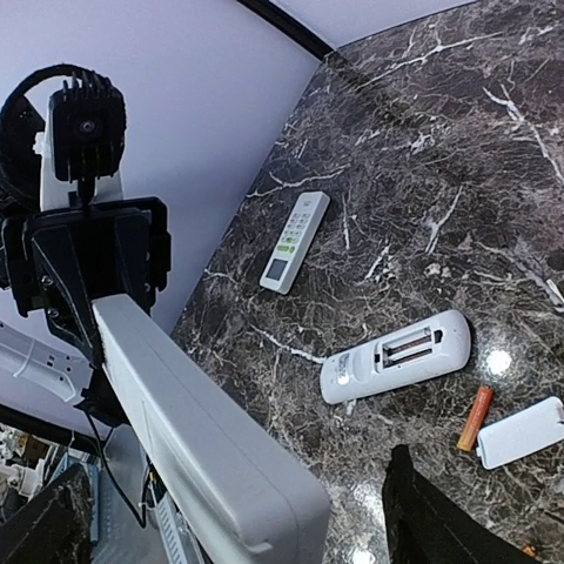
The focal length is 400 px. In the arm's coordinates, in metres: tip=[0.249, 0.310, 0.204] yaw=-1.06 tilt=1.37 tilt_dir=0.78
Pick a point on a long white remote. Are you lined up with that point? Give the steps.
Long white remote: at (306, 217)
Where the gripper would land if lowered straight down: (237, 486)
Gap right in the image: about -0.097 m, ignoring height (the point only appears right of the landing spot because of the viewpoint)
Gap up in the image: about 0.380 m
Image right, in the arm's axes = (cos(yaw), sin(yaw)) = (cos(-1.06), sin(-1.06)) = (0.489, -0.872)
Image up, in the arm's axes = (-sin(yaw), cos(yaw)) = (0.872, 0.489)
Move = gap right * image right + gap up * image up = -0.097 * (0.489, -0.872) + 0.380 * (0.872, 0.489) = (0.284, 0.270) m
Target = tip + move = (0.249, 0.310) + (0.284, 0.270) = (0.533, 0.580) m
Length of the move = sqrt(0.284^2 + 0.270^2) = 0.392 m
Lined up (within 0.02 m)? 0.392 >= 0.02, so no
